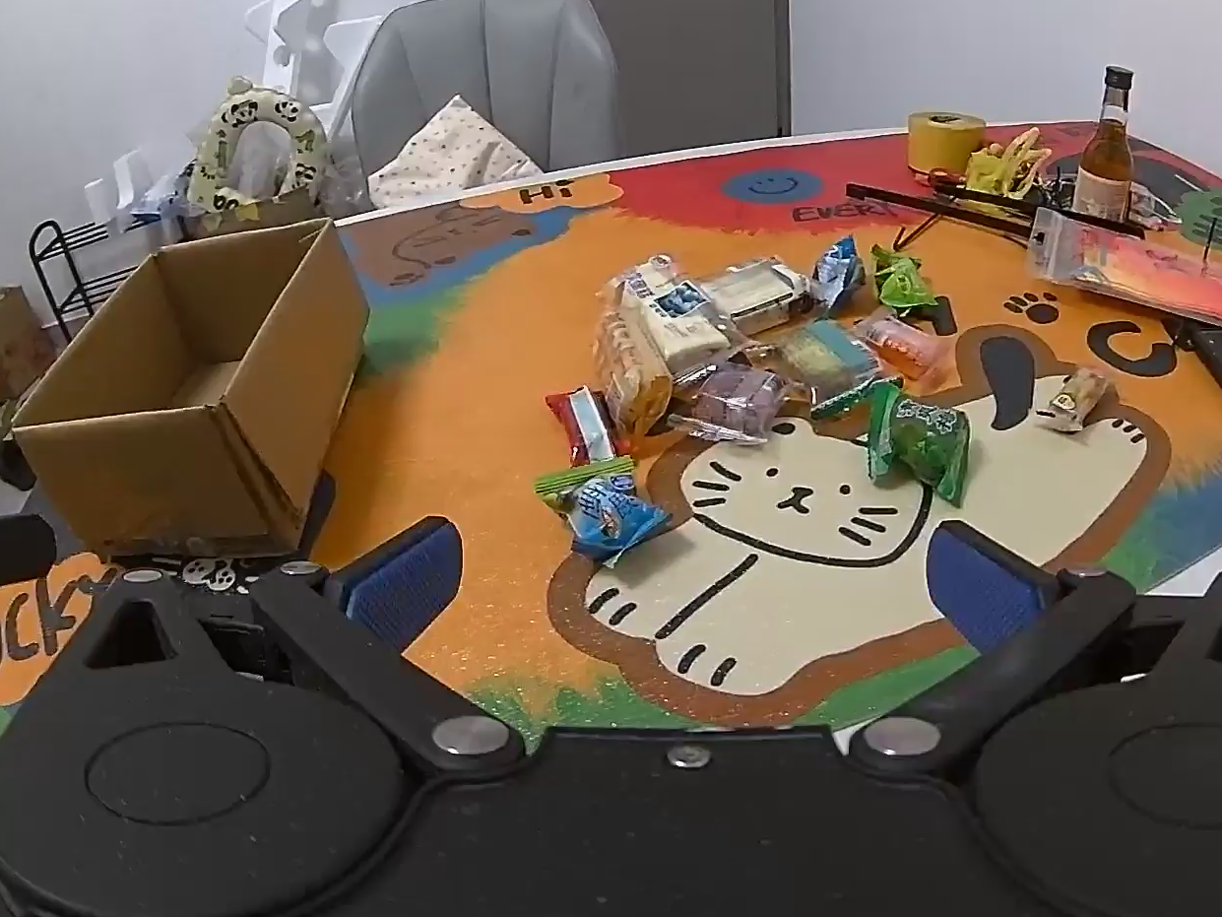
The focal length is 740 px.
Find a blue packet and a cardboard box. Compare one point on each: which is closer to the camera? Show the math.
Blue packet: pixel (610, 517), depth ≈ 31.7 cm
Cardboard box: pixel (188, 415), depth ≈ 27.0 cm
Depths: 27.0 < 31.7
Closer: cardboard box
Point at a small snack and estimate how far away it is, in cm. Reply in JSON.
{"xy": [1086, 388], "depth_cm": 37.6}
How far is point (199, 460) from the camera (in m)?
0.283
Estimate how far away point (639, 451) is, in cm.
39.1
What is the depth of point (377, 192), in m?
1.144
